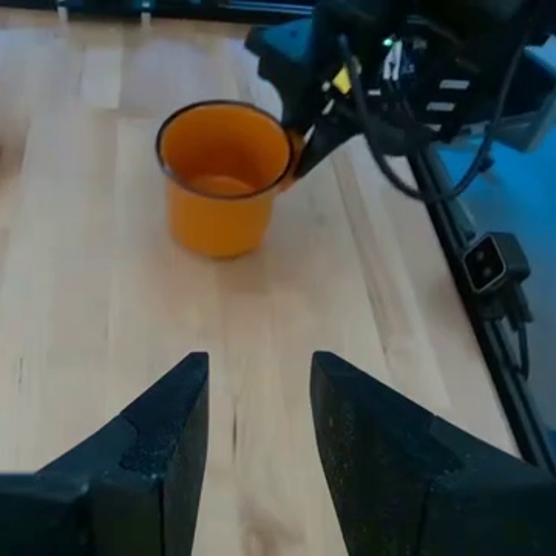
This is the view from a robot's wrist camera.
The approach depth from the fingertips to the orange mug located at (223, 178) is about 39.5 cm.
